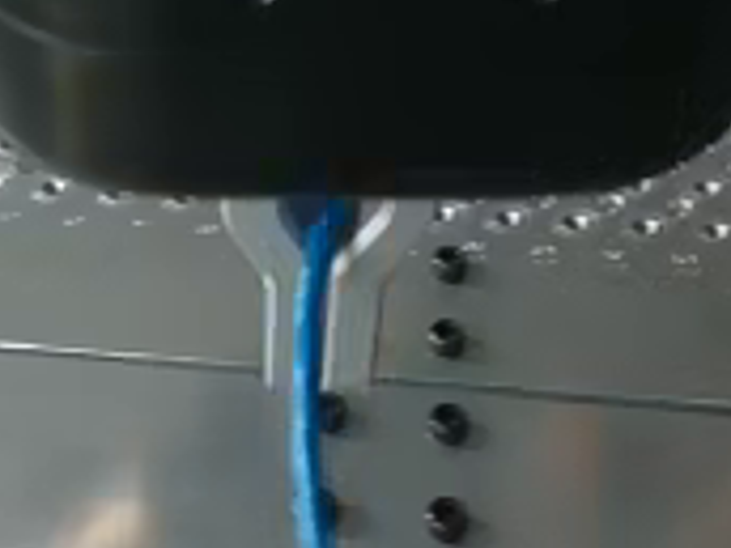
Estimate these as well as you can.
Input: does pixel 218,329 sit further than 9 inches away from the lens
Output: yes
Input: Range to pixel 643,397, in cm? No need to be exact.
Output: roughly 35 centimeters
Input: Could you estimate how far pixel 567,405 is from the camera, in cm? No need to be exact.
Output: roughly 34 centimeters
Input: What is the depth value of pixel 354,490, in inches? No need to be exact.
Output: roughly 12 inches
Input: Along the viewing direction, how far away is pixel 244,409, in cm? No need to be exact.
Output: roughly 33 centimeters
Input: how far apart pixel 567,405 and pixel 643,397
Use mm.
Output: roughly 21 millimeters
